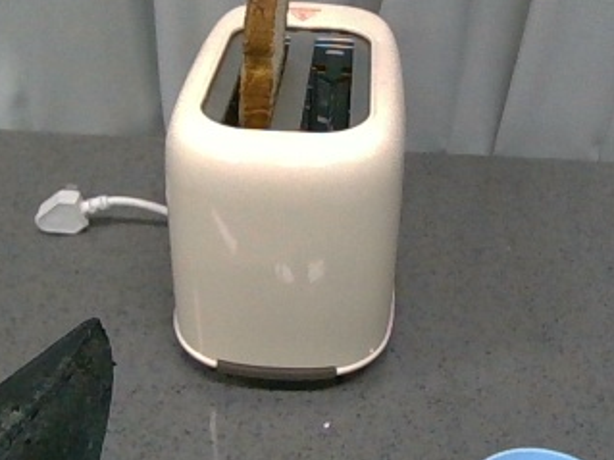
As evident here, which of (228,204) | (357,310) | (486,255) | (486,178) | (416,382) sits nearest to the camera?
(228,204)

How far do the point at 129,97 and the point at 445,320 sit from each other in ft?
1.20

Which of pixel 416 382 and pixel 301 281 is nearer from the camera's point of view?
pixel 301 281

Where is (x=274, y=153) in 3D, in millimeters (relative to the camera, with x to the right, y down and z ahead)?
(-16, -38, 384)

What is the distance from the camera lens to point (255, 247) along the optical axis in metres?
0.41

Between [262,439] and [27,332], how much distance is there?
17.6 cm

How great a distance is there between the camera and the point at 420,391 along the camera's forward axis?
46.7 cm

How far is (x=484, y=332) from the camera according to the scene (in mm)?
511

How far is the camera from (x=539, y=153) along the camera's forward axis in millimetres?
700

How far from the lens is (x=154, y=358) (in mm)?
486

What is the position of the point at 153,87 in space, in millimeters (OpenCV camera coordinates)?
(-140, -130, 706)

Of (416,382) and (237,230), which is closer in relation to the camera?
(237,230)

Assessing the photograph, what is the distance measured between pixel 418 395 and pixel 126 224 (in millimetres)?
270

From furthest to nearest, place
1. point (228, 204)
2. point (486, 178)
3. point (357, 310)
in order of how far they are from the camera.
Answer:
point (486, 178) → point (357, 310) → point (228, 204)

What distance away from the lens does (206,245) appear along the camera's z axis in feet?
1.36

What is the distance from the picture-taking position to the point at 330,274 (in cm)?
41.7

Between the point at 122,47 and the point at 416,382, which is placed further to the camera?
the point at 122,47

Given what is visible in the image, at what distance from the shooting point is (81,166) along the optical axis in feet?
2.21

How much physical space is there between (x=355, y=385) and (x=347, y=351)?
32 mm

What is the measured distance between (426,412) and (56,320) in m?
0.25

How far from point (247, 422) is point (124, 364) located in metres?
0.09

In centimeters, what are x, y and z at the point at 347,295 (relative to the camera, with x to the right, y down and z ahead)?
(2.3, 3.6, 42.8)

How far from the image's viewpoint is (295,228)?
40.0cm
